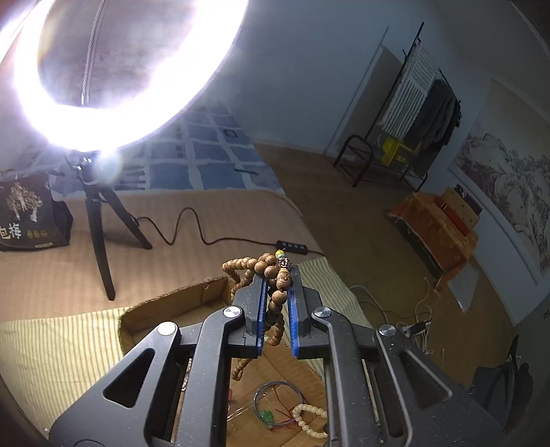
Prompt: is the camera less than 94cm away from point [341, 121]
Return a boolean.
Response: False

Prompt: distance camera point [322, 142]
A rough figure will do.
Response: 199cm

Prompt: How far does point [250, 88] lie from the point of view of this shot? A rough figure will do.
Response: 136cm

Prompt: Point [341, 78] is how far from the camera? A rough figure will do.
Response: 153cm

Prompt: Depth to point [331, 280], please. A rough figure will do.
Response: 41cm

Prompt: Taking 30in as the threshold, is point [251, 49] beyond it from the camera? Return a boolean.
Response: True

